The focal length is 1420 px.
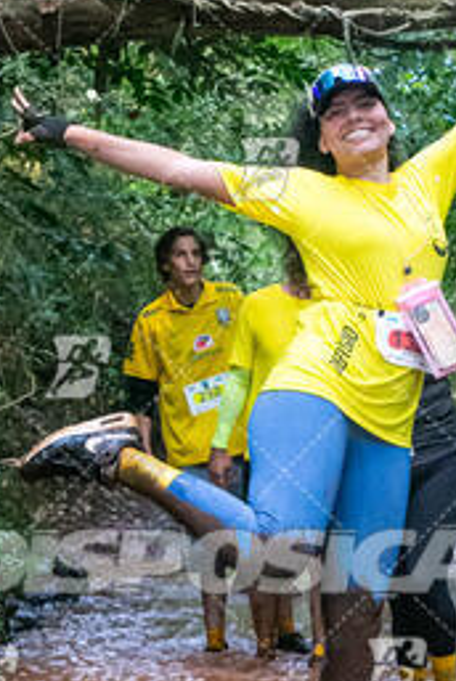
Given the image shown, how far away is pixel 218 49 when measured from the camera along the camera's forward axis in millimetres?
6290

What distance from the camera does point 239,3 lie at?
5.15 meters

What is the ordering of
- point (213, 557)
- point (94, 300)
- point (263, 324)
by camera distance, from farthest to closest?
point (94, 300) > point (263, 324) > point (213, 557)

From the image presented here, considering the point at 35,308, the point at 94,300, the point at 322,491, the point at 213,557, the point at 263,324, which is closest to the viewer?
the point at 322,491

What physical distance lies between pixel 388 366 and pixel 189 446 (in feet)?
8.70

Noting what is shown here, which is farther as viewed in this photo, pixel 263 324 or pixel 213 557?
pixel 263 324

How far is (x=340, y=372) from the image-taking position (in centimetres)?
353

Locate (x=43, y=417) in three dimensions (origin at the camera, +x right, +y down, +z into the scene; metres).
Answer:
(-1.22, 0.51, 9.44)

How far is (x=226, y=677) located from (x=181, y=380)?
4.35 ft

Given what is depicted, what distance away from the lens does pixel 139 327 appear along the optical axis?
249 inches

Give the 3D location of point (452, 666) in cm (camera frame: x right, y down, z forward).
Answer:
(84, 122, 522)

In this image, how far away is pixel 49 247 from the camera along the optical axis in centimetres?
785

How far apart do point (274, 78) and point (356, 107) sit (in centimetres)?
332

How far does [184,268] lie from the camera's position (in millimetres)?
6120

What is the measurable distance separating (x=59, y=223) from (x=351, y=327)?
13.8 feet

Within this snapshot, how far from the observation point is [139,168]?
3482 millimetres

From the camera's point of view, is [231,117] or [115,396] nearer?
[231,117]

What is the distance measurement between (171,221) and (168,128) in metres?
1.87

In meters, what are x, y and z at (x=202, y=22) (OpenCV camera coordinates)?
(-0.09, -1.18, 5.34)

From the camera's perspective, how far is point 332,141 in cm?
371

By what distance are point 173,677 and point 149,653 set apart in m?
0.54

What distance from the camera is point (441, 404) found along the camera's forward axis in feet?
16.4

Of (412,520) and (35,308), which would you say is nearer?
(412,520)
